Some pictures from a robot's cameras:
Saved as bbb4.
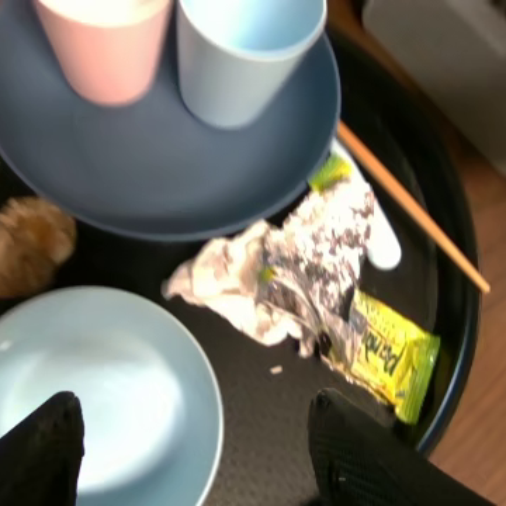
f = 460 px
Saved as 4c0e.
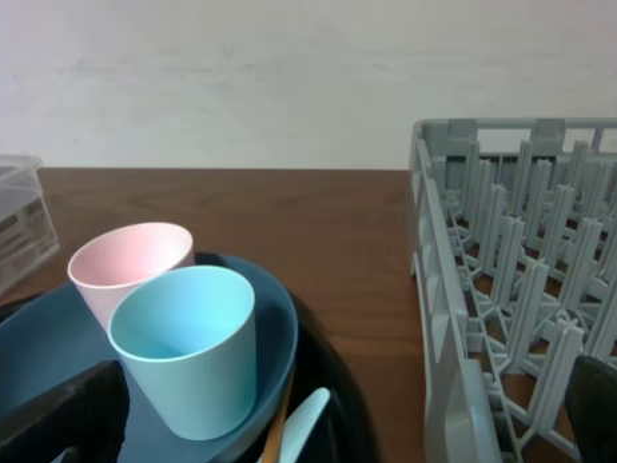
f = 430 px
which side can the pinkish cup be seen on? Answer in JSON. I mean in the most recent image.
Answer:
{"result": "left"}
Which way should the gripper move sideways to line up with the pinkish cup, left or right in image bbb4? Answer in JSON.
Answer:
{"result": "left"}
